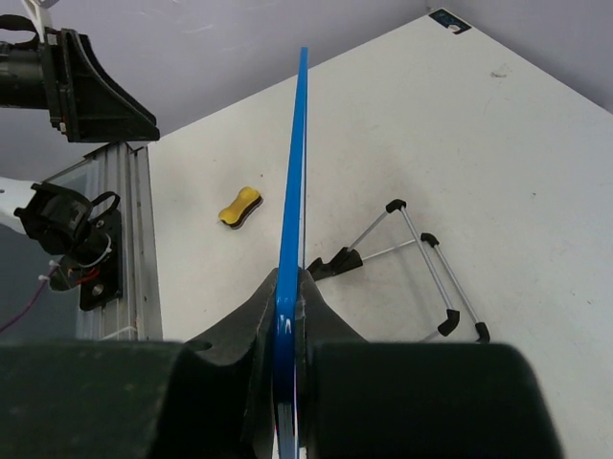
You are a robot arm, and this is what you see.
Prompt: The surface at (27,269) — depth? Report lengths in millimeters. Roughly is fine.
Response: That's 684 millimeters.

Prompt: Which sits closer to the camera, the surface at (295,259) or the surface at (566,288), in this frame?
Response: I'd say the surface at (295,259).

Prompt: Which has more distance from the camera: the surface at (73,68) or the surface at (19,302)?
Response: The surface at (19,302) is deeper.

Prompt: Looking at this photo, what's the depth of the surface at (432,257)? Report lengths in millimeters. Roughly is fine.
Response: The camera is 473 millimeters from the surface at (432,257).

